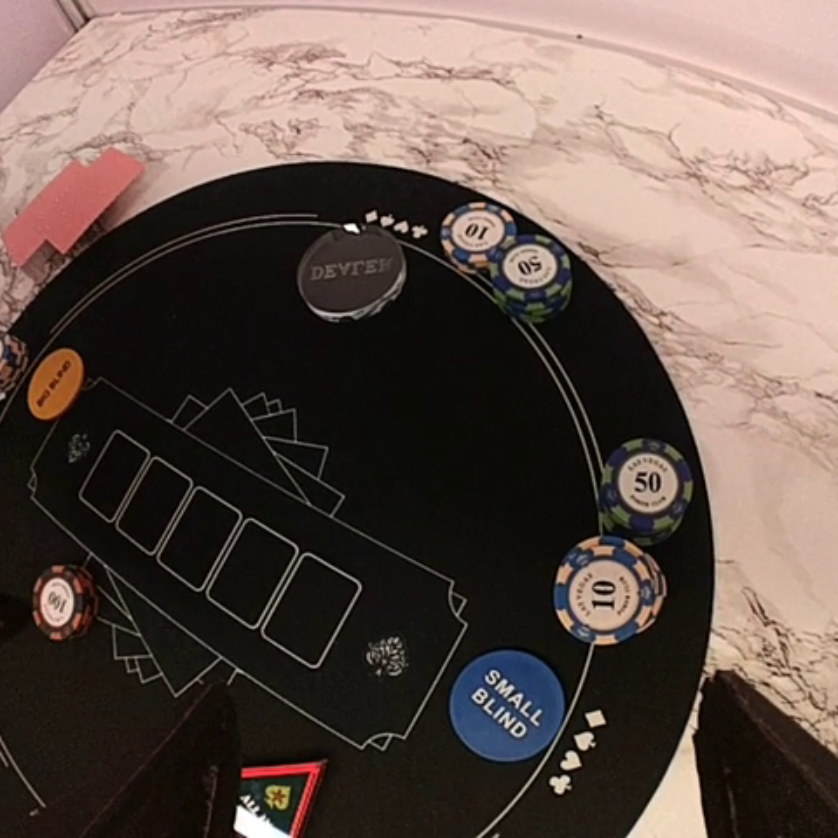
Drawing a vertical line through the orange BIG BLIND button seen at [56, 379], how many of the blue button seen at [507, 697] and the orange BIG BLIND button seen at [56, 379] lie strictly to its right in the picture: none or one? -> One
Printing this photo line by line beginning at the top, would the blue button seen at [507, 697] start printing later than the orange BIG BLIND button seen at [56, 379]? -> Yes
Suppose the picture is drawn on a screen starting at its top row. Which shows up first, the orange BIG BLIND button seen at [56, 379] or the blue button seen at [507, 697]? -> The orange BIG BLIND button
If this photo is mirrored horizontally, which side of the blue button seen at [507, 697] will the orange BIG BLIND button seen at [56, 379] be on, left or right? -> Right
